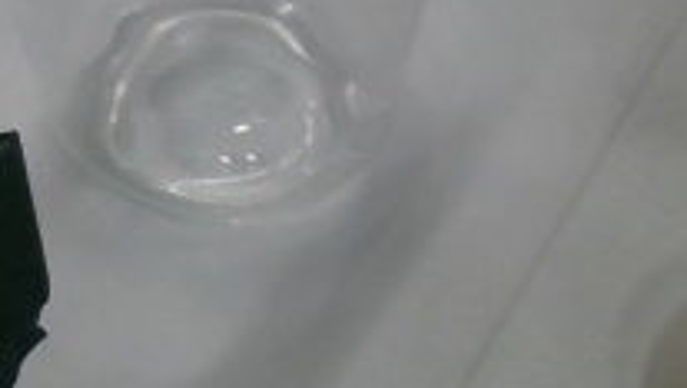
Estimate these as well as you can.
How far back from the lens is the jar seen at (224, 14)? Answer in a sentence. The depth of the jar seen at (224, 14) is 0.207 meters.
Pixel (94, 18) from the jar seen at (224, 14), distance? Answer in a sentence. Pixel (94, 18) and the jar seen at (224, 14) are 0.035 meters apart.
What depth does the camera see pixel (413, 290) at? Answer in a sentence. Pixel (413, 290) sits 0.165 meters from the camera.
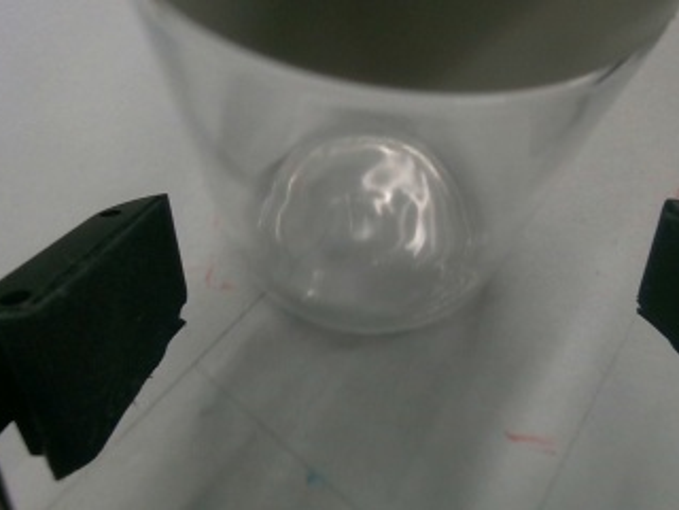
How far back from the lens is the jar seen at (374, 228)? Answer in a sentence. The depth of the jar seen at (374, 228) is 0.147 meters.
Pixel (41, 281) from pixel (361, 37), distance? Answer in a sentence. Pixel (41, 281) and pixel (361, 37) are 0.166 meters apart.
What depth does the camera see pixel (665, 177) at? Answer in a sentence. Pixel (665, 177) sits 0.159 meters from the camera.
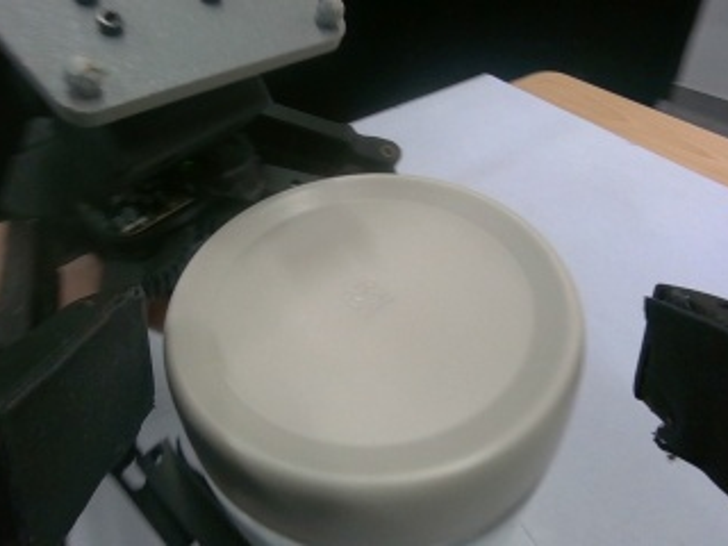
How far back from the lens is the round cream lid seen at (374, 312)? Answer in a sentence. The depth of the round cream lid seen at (374, 312) is 0.083 meters.
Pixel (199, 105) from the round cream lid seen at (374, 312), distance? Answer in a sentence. Pixel (199, 105) and the round cream lid seen at (374, 312) are 0.066 meters apart.
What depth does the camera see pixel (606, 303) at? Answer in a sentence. Pixel (606, 303) sits 0.321 meters from the camera.
